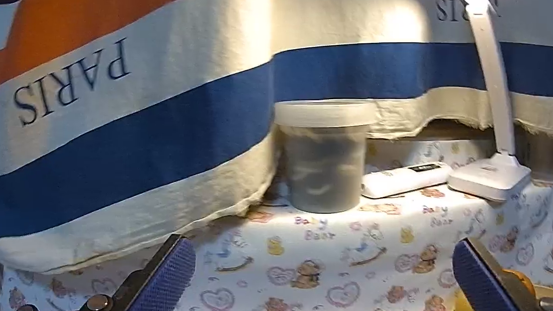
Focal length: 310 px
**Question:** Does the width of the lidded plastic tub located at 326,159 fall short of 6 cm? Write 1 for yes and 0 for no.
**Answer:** 0

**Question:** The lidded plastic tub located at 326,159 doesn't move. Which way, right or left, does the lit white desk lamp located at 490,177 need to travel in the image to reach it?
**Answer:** Left

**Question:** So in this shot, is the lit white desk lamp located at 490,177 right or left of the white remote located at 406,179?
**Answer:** Right

